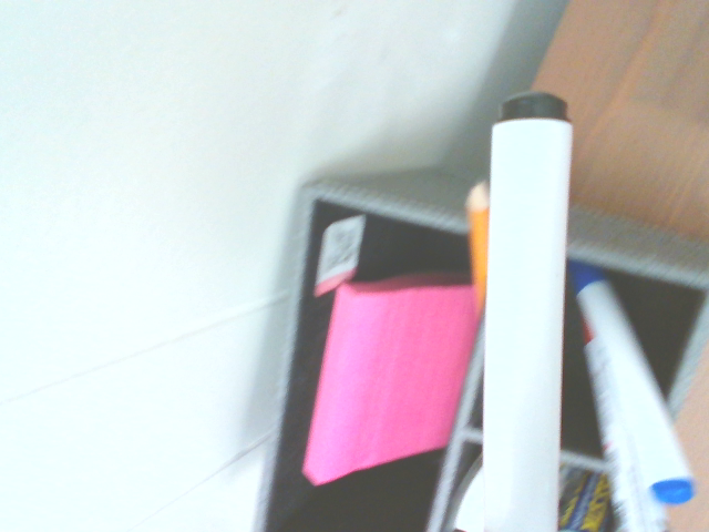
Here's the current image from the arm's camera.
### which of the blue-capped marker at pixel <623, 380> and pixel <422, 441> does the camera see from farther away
Pixel <422, 441>

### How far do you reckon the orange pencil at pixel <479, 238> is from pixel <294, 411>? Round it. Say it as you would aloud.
Eleven centimetres

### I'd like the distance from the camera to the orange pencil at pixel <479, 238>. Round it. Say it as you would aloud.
Twenty-three centimetres

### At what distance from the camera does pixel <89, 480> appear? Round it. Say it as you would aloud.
Twenty-three centimetres

